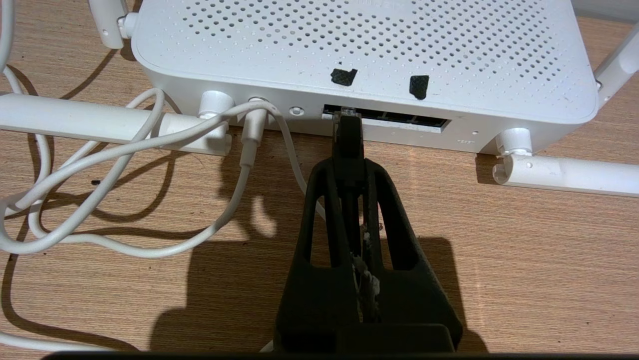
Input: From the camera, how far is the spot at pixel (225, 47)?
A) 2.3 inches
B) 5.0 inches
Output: B
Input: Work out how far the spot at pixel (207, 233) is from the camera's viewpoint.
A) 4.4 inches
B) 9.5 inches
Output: A
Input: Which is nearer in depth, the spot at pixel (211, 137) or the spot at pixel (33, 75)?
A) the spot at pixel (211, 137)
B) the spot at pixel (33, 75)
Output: A
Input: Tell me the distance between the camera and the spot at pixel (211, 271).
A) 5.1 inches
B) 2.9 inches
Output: A
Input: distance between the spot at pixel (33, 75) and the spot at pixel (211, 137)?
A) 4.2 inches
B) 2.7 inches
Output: A
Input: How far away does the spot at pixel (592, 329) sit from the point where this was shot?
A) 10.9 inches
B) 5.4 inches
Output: B
